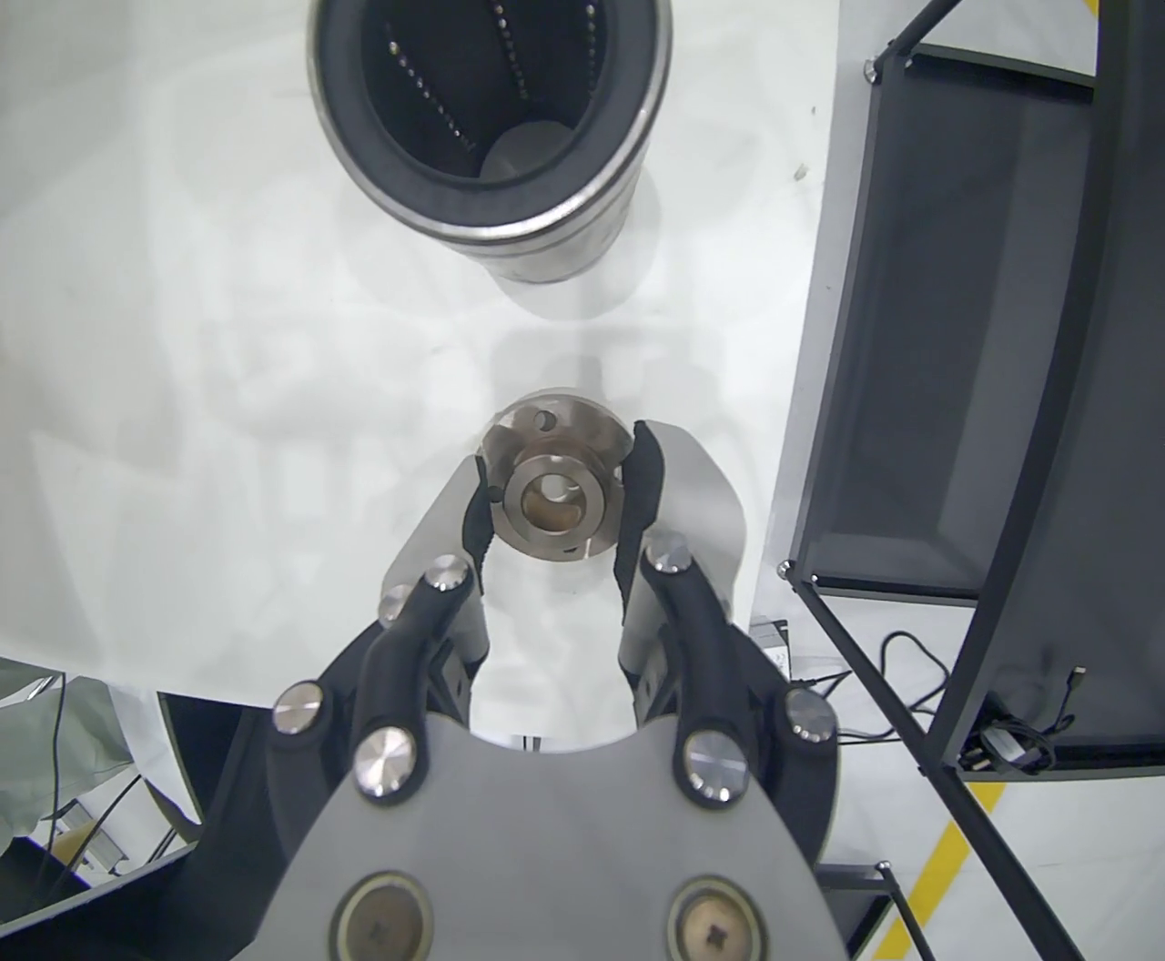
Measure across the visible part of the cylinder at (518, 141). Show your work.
Actual span ≈ 4.6 cm
Opposite edges: (329, 141), (646, 141)
Span in pixels = 646 − 329 = 317 px
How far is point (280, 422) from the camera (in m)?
0.151
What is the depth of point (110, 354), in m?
0.149
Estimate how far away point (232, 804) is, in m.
0.505
